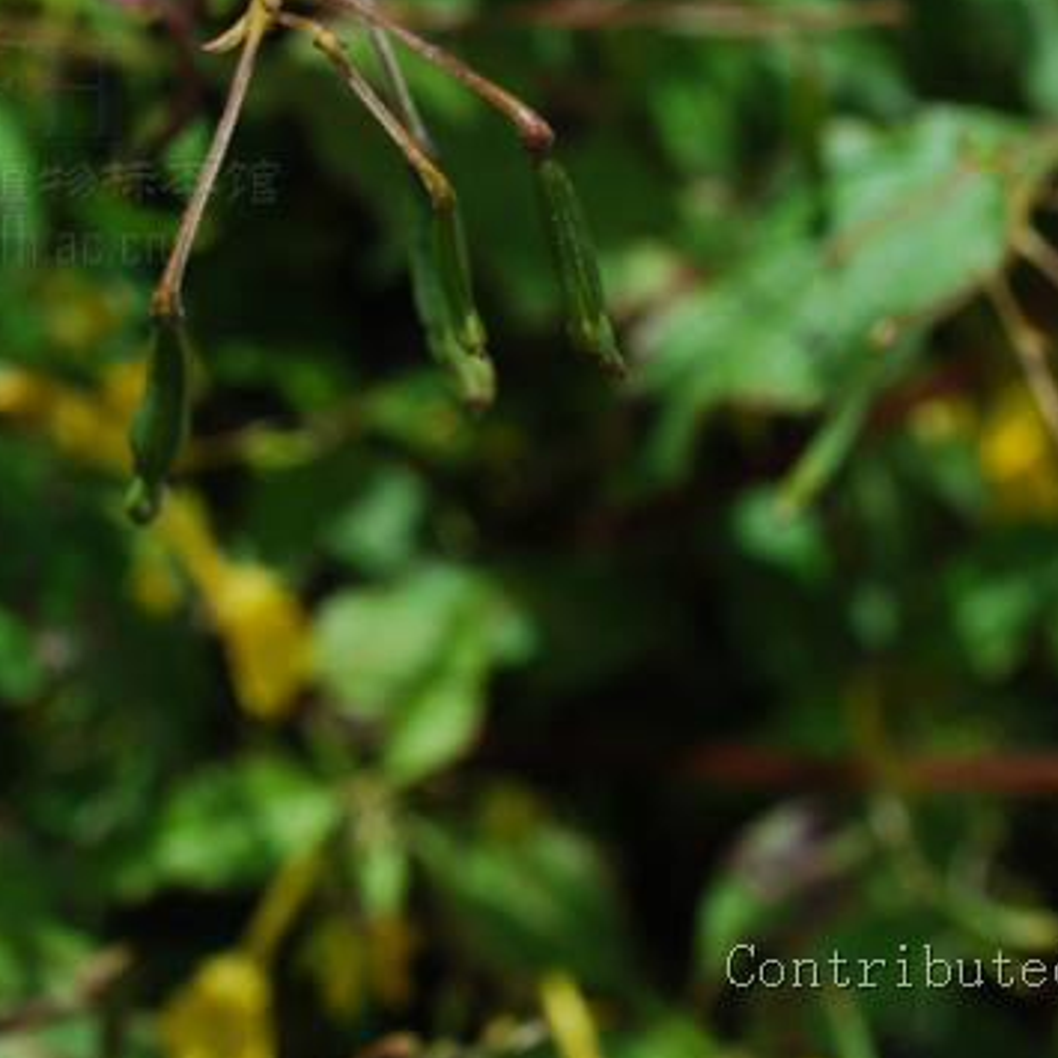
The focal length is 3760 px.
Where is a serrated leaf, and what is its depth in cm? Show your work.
Location: (841, 269)
Opposite edges: (666, 397), (1020, 132)
Apparent span = √((1020 - 666)² + (397 - 132)²) = 442 px
Physical span ≈ 4.0 cm
Distance = focal length · physical span / apparent span = 3760 · 4.0 / 442 = 34.0 cm
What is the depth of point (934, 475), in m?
0.37
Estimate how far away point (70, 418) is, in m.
0.35
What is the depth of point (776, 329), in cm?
33.9
